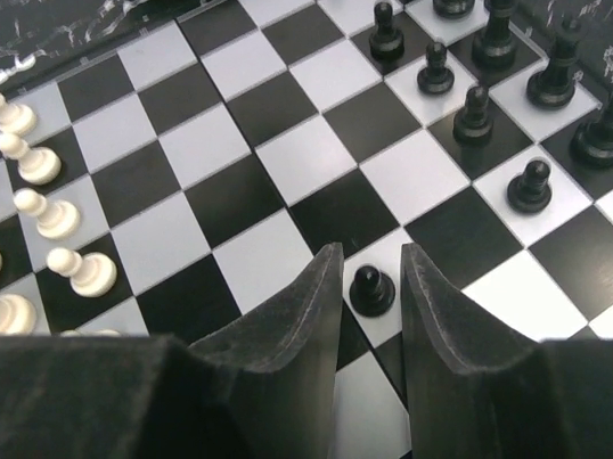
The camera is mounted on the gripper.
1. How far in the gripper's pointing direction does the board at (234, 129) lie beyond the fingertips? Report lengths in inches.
3.0 inches.
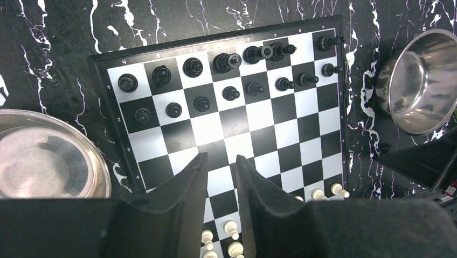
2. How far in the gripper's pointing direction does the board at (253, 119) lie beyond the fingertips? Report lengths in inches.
4.0 inches.
